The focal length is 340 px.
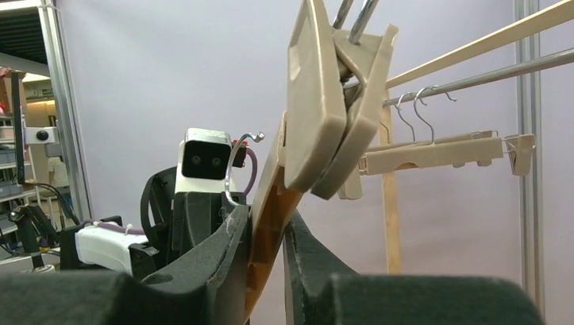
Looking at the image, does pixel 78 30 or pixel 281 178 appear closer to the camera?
pixel 281 178

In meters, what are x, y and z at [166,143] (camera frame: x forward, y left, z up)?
(0.770, 0.274, 0.043)

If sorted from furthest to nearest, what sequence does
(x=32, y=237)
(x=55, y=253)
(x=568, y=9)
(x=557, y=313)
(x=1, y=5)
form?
(x=1, y=5), (x=32, y=237), (x=55, y=253), (x=557, y=313), (x=568, y=9)

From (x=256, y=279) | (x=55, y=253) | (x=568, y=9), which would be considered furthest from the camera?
(x=55, y=253)

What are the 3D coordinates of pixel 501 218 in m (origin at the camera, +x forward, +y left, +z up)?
(0.777, -0.489, -0.127)

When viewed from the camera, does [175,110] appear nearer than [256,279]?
No

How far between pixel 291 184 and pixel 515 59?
0.857m

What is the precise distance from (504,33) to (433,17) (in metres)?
0.473

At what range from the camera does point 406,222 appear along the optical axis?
2.567ft

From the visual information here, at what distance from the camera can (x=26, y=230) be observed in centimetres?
118.5

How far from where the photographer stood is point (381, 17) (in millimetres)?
722

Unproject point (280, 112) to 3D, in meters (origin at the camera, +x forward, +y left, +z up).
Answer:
(0.753, 0.014, 0.109)

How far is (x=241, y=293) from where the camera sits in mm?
102

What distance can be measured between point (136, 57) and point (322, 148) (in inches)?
31.07

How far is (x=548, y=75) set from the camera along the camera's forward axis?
698 millimetres

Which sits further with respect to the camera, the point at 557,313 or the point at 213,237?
the point at 557,313

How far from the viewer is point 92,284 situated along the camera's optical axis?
0.107 feet

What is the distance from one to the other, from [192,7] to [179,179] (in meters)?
0.566

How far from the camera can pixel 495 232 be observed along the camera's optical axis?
0.781m

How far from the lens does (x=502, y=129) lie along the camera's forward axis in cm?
75.6

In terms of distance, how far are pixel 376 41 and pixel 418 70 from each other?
412mm

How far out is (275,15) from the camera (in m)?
0.733

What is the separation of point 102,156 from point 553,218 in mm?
1000
